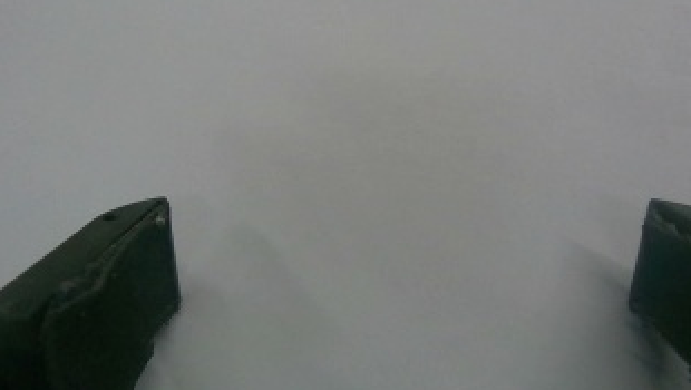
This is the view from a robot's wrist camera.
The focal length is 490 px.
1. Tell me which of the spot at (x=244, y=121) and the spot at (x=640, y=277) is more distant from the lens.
The spot at (x=244, y=121) is more distant.
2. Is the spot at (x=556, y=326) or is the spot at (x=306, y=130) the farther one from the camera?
The spot at (x=306, y=130) is farther.
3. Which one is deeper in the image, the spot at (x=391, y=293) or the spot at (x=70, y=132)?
The spot at (x=70, y=132) is farther.
